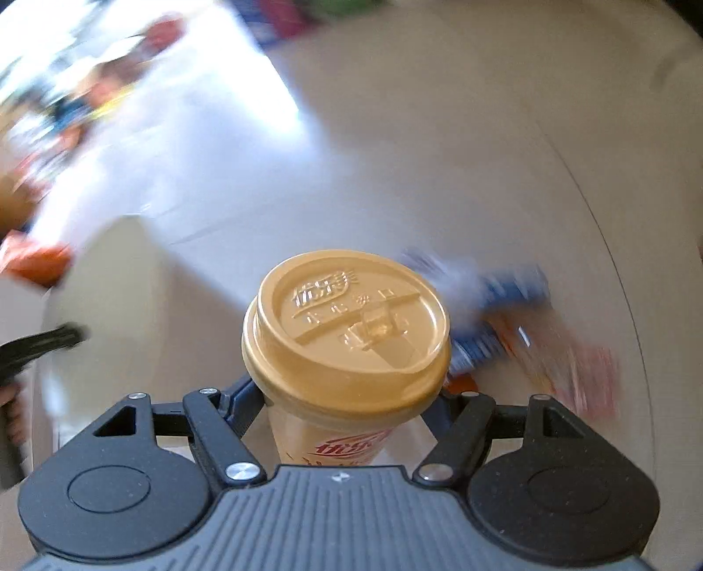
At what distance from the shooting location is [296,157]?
647 mm

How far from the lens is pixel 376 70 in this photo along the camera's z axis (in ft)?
2.259

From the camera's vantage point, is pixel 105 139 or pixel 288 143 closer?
pixel 288 143

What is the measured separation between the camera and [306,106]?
0.708 m

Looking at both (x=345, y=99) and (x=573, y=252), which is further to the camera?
(x=345, y=99)

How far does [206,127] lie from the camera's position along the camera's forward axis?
2.714 ft

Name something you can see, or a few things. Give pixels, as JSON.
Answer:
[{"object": "paper drink cup", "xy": [346, 333]}]

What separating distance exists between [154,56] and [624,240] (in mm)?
2827

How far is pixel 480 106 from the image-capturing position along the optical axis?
0.555 metres

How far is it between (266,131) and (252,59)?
1.818 feet

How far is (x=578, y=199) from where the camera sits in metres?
0.431

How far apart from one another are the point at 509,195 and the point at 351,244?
28.0cm

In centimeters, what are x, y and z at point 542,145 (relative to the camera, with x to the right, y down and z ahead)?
(36.1, -29.7, 48.2)

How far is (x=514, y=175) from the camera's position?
0.483m

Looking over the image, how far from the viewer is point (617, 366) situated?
33.5cm

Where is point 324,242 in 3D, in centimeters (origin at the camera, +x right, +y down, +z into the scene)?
(-4.6, -10.3, 54.6)

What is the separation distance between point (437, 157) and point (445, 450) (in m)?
0.578

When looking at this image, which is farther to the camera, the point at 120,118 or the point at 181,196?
the point at 120,118
